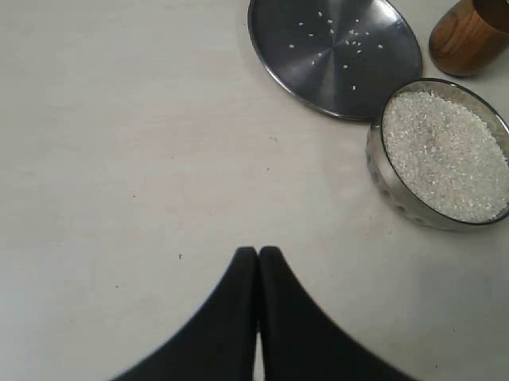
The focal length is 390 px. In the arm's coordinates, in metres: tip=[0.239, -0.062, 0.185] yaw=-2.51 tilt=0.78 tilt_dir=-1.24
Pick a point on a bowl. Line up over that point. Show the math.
Bowl: at (398, 194)
Where the gripper would land: (181, 306)
Offset right in the image ~ 0.163 m
Offset up in the image ~ 0.086 m
Image right, in the arm's axes = (cos(yaw), sin(yaw)) = (cos(-2.51), sin(-2.51)) = (-0.807, -0.590)
Image up, in the arm's axes = (-sin(yaw), cos(yaw)) = (0.590, -0.807)
Move = offset right * image right + offset up * image up = 0.163 * (-0.807, -0.590) + 0.086 * (0.590, -0.807) = (-0.081, -0.166) m
Target = tip + move = (0.239, -0.062) + (-0.081, -0.166) = (0.158, -0.228) m
Length of the move = sqrt((-0.081)**2 + (-0.166)**2) = 0.185 m
Lined up to begin with (within 0.02 m)? 0.185 >= 0.02, so no
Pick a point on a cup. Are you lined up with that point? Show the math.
Cup: at (469, 37)
Where the gripper would land: (181, 306)
Offset right in the image ~ 0.271 m
Offset up in the image ~ 0.267 m
Image right, in the arm's axes = (cos(yaw), sin(yaw)) = (cos(-2.51), sin(-2.51)) = (-0.807, -0.590)
Image up, in the arm's axes = (-sin(yaw), cos(yaw)) = (0.590, -0.807)
Move = offset right * image right + offset up * image up = 0.271 * (-0.807, -0.590) + 0.267 * (0.590, -0.807) = (-0.061, -0.375) m
Target = tip + move = (0.239, -0.062) + (-0.061, -0.375) = (0.178, -0.437) m
Length of the move = sqrt((-0.061)**2 + (-0.375)**2) = 0.380 m
Lined up (within 0.02 m)? 0.380 >= 0.02, so no
